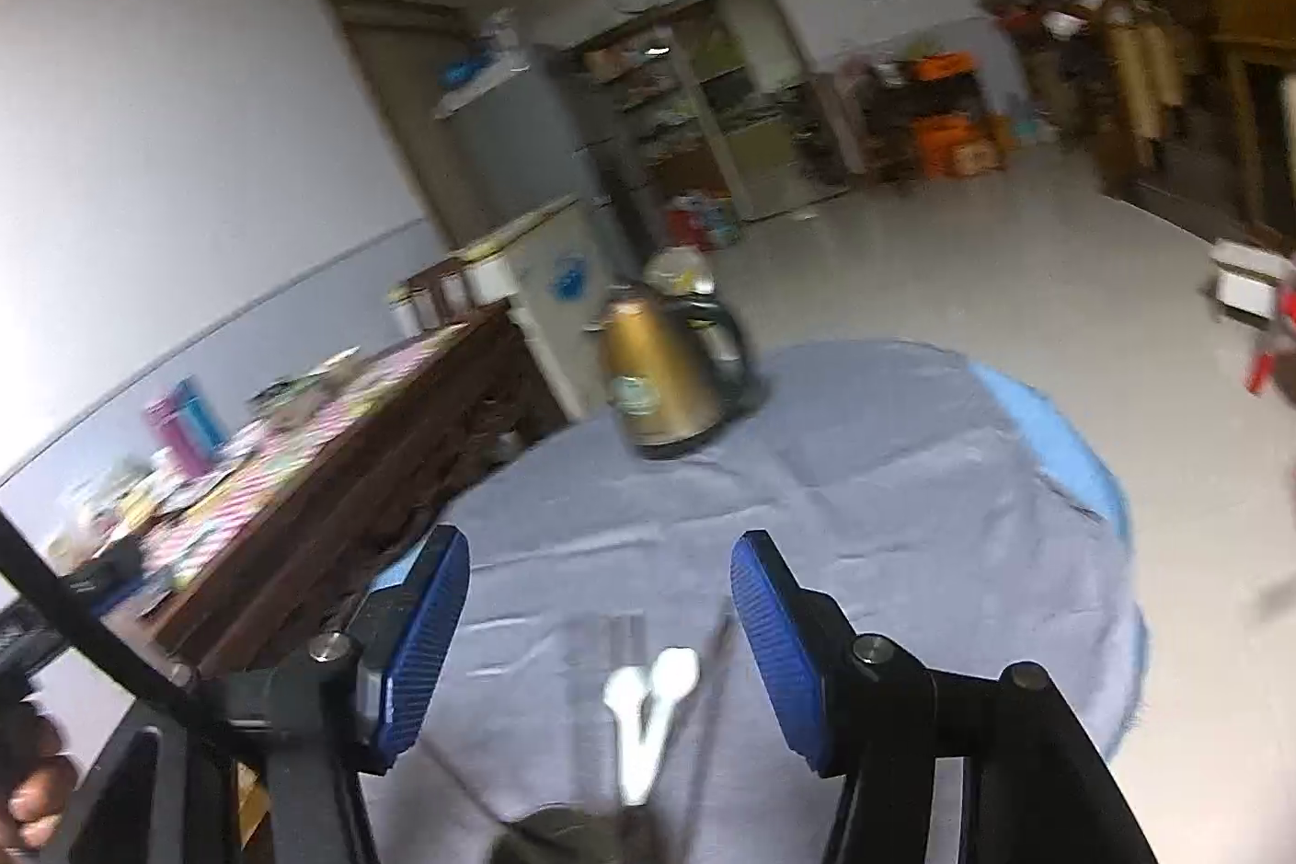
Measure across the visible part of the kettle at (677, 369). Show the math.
Physical size ≈ 20.9 cm
Endpoints: (651, 288), (702, 442)
Size in the image = √((702 - 651)² + (442 - 288)²) = 162 px
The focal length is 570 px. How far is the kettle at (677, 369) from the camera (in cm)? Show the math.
Distance = focal length × physical size / size in the image = 570 × 20.9 / 162 = 73.5 cm
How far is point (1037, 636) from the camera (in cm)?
28.0
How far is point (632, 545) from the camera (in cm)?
61.3
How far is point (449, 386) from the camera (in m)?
1.000
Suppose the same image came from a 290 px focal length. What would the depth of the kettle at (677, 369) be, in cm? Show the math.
Distance = focal length × physical size / size in the image = 290 × 20.9 / 162 = 37.4 cm
